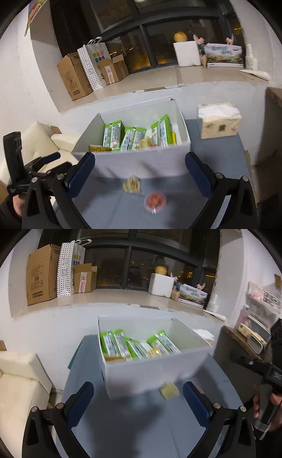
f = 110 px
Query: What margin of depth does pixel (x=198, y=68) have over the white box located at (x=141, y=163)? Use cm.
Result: roughly 31.0 cm
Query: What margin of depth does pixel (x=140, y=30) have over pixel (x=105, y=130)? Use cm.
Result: roughly 27.0 cm
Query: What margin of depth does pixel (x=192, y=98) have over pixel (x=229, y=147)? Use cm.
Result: roughly 15.0 cm
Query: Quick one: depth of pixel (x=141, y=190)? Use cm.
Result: roughly 22.3 cm
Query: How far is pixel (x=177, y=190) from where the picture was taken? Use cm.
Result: roughly 19.6 cm
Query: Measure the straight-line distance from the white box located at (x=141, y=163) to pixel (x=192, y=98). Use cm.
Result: roughly 31.6 cm
